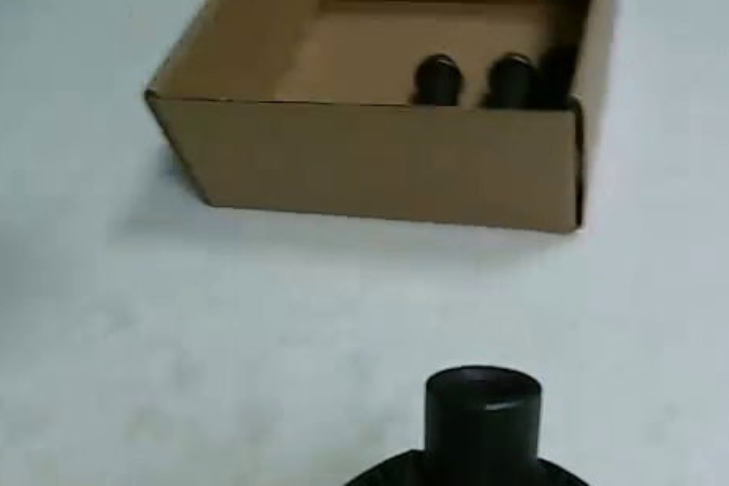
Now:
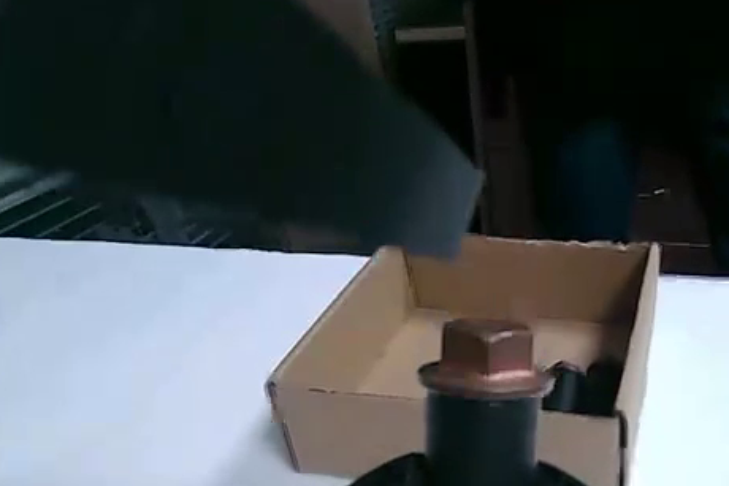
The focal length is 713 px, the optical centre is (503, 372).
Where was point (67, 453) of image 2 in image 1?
out of view
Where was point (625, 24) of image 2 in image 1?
out of view
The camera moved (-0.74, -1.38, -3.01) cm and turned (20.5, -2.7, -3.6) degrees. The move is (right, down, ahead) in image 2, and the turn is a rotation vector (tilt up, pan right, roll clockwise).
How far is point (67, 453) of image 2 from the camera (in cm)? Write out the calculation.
Same point in image 1: out of view, so can't triangulate
Estimated depth: about 34.6 cm
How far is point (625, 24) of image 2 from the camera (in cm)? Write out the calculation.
Same point in image 1: out of view, so can't triangulate
Estimated depth: about 87.8 cm
